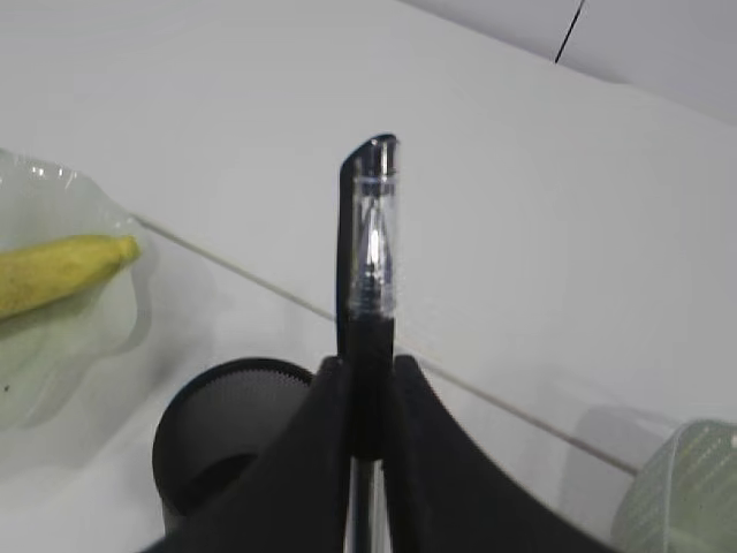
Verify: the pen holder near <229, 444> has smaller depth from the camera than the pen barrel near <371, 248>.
No.
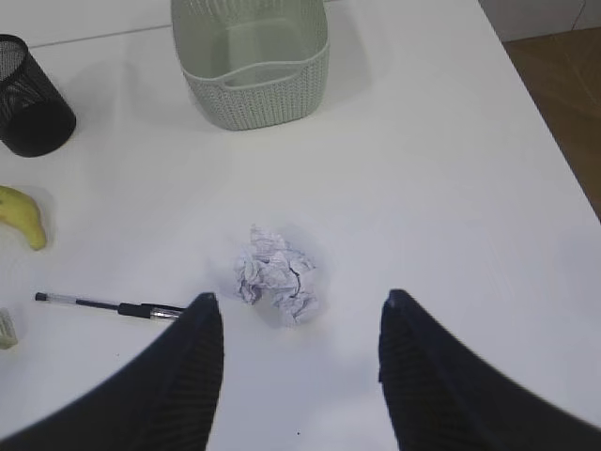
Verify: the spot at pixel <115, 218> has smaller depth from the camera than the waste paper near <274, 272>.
No.
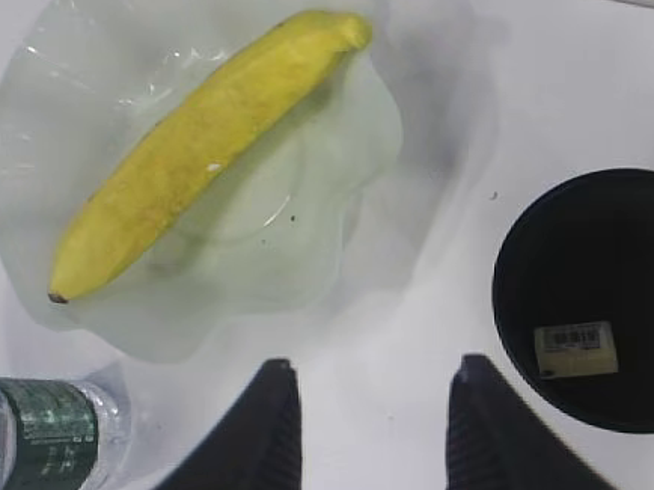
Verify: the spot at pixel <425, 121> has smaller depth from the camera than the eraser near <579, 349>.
No.
